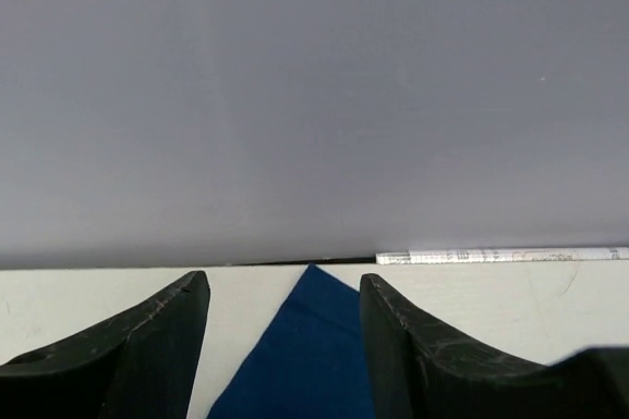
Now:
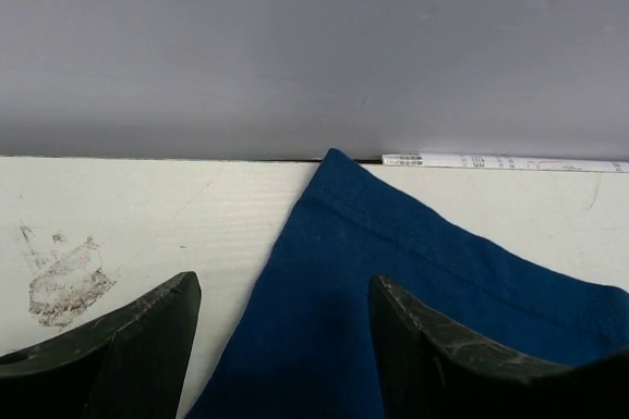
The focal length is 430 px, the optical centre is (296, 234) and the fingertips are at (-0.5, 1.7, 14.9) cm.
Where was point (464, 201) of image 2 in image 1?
[438, 291]
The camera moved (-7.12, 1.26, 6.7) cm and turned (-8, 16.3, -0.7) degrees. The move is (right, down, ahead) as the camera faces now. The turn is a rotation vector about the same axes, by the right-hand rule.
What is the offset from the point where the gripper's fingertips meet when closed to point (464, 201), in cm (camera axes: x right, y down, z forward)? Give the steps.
Match in image 1: (438, 291)
Lens distortion: small
Corrected for the turn = (438, 291) rotated by (8, -16.3, 0.7) degrees = (310, 230)
Parallax in x = 310 - 464 = -154 px
Pixels from centre = 310 - 296 = 14 px
Depth = (focal length * move right - pixels from centre * move ahead) / parallax = (430 * (-7.12) - 14 * 6.7) / (-154) = (-3061.6 - 93.8) / (-154) = -3155.4 / (-154) = 20.5 cm
Right of the camera = (x - centre x) * depth / focal length = (464 - 296) * 20.5 / 430 = 8.0 cm
Down from the camera = (y - centre y) * depth / focal length = (201 - 234) * 20.5 / 430 = -1.6 cm
Offset = (right, down, depth) - fingertips = (8.0, -1.6, 20.5) - (-0.5, 1.7, 14.9) = (8.5, -3.3, 5.6) cm
Between the fingers? no
